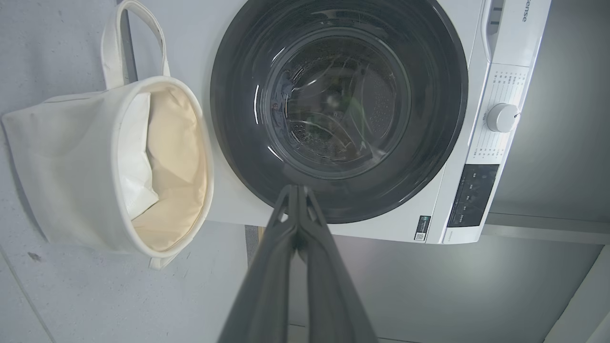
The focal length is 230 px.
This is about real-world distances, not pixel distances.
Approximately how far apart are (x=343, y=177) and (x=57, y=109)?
448 millimetres

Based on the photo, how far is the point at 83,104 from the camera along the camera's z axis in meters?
0.26

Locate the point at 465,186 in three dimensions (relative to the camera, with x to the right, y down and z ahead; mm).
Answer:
(298, 38, 422)

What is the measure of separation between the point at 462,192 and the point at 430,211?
6.7 centimetres

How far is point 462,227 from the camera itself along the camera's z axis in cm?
44.5

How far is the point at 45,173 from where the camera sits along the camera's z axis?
289mm

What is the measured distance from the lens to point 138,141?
40.4cm

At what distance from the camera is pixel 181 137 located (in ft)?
1.43

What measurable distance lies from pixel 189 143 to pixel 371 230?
390 mm

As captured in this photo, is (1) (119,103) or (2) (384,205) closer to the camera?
(1) (119,103)

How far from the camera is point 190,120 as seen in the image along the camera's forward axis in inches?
16.51

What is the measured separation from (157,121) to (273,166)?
227 mm

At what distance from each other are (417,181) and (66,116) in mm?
513

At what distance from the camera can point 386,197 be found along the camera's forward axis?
0.43 m

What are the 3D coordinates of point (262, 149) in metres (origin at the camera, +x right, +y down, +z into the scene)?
(-0.084, -0.034, 0.477)

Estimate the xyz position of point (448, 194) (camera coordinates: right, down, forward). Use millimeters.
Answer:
(269, 53, 428)

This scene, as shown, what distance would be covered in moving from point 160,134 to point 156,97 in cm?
6.9

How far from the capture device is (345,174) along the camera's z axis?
0.48m

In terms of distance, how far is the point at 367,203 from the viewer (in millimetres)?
441
